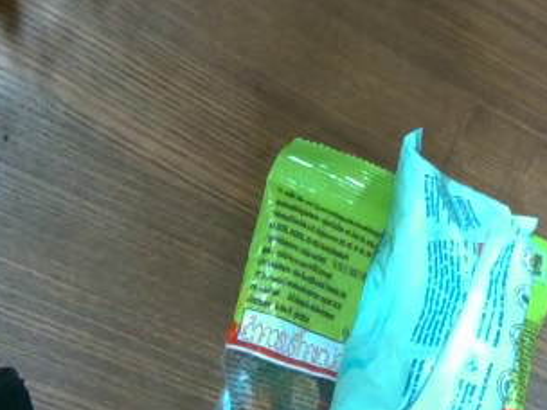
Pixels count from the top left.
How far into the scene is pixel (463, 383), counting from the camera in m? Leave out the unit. 0.191
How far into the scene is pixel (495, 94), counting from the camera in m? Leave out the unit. 0.273
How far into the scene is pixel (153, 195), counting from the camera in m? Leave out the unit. 0.234
